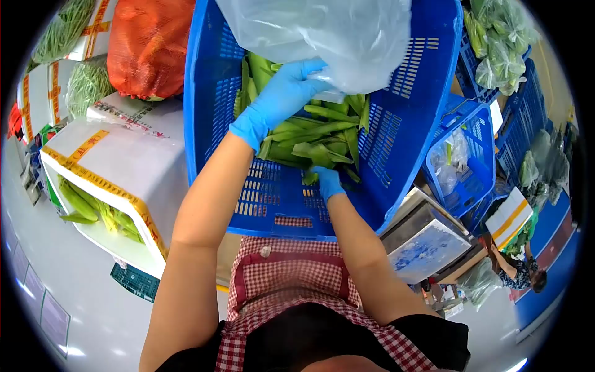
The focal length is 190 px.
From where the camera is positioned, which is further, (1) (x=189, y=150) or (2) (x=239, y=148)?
(1) (x=189, y=150)

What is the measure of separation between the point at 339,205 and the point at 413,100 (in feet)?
0.989

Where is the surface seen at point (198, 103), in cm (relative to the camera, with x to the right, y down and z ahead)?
(-15.8, -13.3, 26.7)

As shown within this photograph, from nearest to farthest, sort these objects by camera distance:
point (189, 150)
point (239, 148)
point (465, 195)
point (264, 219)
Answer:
point (239, 148) → point (189, 150) → point (264, 219) → point (465, 195)

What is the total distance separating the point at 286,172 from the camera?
0.631m

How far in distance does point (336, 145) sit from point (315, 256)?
13.50 inches

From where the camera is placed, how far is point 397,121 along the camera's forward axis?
0.404 m

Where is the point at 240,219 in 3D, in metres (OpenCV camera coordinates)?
(-0.129, 0.084, 0.447)

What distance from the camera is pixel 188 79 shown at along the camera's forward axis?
8.92 inches

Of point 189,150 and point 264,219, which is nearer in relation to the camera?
point 189,150

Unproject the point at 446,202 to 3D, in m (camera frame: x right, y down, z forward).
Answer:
(1.098, 0.135, 1.044)

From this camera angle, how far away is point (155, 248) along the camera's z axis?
34.0 centimetres

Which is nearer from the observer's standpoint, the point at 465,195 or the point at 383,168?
the point at 383,168

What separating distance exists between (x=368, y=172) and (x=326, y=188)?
153 millimetres

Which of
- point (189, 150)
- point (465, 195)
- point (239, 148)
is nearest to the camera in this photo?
point (239, 148)

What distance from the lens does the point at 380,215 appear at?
0.438 meters

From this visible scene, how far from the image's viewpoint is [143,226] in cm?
28.4

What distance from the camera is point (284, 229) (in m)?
0.449

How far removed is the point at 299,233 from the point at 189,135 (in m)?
0.322

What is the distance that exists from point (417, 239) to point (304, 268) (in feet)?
1.481

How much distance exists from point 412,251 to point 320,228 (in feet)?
1.549

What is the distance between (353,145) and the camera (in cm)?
57.7

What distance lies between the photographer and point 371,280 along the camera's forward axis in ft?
0.910
